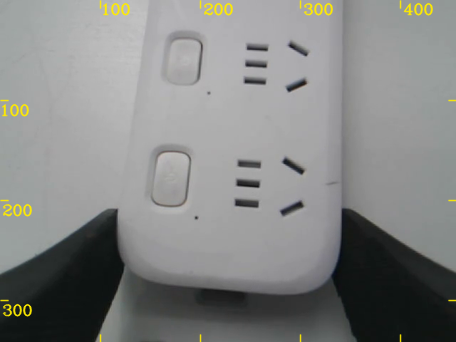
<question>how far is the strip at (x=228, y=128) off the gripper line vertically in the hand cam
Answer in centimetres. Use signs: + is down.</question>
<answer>-4.1</answer>
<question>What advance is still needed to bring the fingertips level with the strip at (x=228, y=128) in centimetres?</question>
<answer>0.6</answer>
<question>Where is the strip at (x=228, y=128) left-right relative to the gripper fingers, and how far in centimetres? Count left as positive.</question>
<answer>0.1</answer>
